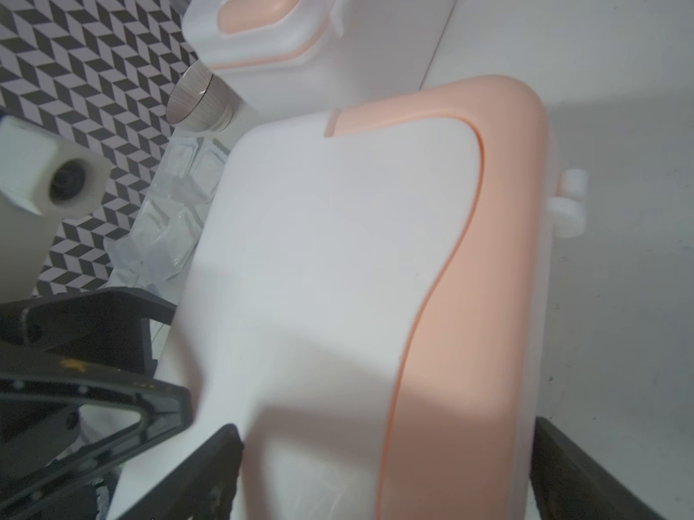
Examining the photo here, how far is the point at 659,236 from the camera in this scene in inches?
6.85

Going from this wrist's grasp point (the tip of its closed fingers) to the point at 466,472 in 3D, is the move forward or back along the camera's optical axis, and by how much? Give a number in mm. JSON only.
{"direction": "back", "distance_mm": 31}

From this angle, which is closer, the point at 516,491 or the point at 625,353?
the point at 516,491

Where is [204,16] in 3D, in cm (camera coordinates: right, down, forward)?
(-11.4, -18.3, 24.7)

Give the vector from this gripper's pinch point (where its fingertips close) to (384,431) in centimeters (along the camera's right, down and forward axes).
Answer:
(0.4, -1.3, -2.1)

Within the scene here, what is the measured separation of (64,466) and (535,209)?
0.570ft

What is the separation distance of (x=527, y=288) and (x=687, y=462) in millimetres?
178

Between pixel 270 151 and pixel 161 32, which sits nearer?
pixel 270 151

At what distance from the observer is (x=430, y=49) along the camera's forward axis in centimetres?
30.7

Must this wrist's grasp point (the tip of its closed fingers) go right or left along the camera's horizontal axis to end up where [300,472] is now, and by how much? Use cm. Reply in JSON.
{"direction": "left", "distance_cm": 1.8}

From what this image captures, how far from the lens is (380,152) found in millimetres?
101

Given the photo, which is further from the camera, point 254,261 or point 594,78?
point 594,78

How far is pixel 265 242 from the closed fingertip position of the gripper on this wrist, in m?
0.076

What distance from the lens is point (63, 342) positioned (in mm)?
158

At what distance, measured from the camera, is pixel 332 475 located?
7.5 centimetres

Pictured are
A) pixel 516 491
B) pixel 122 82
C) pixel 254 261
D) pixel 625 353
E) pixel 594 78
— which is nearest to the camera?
pixel 516 491

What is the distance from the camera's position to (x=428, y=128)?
0.308 ft

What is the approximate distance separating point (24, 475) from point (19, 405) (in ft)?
0.077

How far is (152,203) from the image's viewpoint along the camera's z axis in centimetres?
53.2

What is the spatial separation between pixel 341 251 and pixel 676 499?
0.700 feet

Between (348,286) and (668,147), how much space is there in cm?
24.9

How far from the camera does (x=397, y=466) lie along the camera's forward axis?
0.068m

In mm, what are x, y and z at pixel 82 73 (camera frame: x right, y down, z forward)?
(-434, -285, 512)

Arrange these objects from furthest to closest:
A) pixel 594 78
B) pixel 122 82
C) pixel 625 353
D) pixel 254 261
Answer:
1. pixel 122 82
2. pixel 594 78
3. pixel 625 353
4. pixel 254 261

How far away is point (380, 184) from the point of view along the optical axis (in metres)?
0.096

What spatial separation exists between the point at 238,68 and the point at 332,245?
0.219 meters

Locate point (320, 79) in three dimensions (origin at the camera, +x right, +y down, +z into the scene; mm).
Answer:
(-19, -129, 228)
